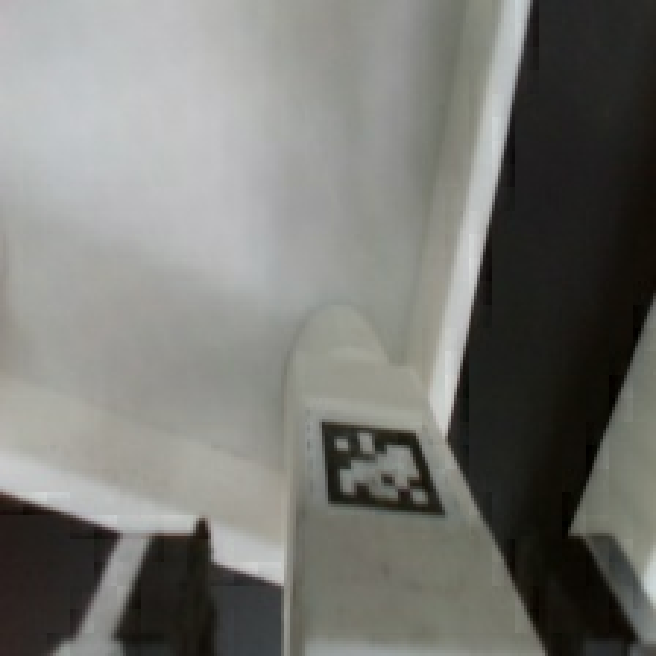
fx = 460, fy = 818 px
Operator: How far apart, point to point, are the surface at x=92, y=382 and the surface at x=183, y=376?
A: 1.5 centimetres
B: 4.5 centimetres
C: 2.6 centimetres
Robot: C
Operator: Compute the depth of the surface at x=528, y=417 in camera coordinates.
A: 8.1 centimetres
B: 15.9 centimetres
Robot: B
Operator: Tell me the distance between the surface at x=423, y=203 and the surface at x=528, y=417.
A: 4.1 centimetres
B: 5.8 centimetres
Robot: B
Operator: For this photo, is the surface at x=250, y=86 or the surface at x=458, y=408 closer to the camera?
A: the surface at x=458, y=408
B: the surface at x=250, y=86
Robot: B
Operator: How far from the surface at x=628, y=467 is the surface at x=458, y=408?
A: 2.8 centimetres
B: 5.6 centimetres
Robot: B
Operator: From where this photo was taken, how far away is the surface at x=183, y=376?
A: 54.2 centimetres
B: 14.3 centimetres
C: 27.8 centimetres
D: 105.6 centimetres
Robot: B
